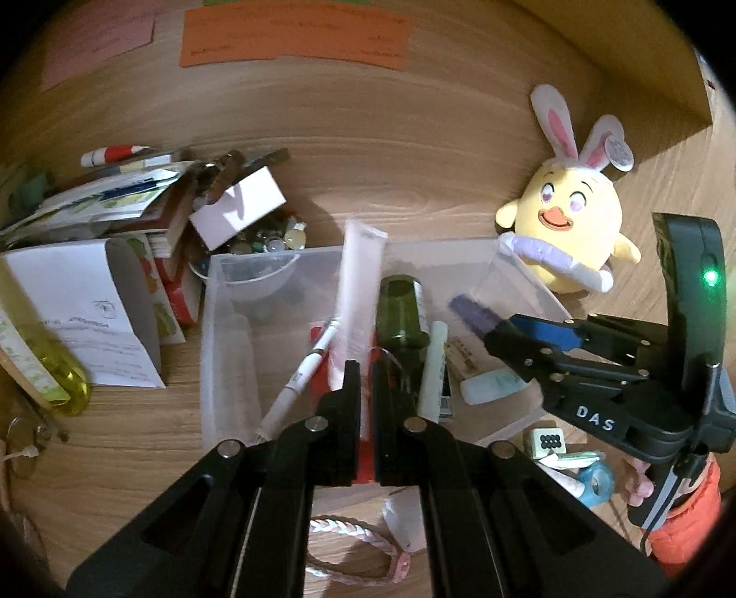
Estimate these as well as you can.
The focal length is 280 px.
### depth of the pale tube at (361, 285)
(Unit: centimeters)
15.7 centimeters

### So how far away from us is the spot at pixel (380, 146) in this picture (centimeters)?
26.4 centimeters

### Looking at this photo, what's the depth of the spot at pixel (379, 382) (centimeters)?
10.4 centimeters

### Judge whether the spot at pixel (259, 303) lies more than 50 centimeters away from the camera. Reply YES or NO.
NO

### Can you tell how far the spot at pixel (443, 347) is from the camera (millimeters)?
212 millimeters

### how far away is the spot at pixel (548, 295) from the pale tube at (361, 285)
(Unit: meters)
0.164 meters

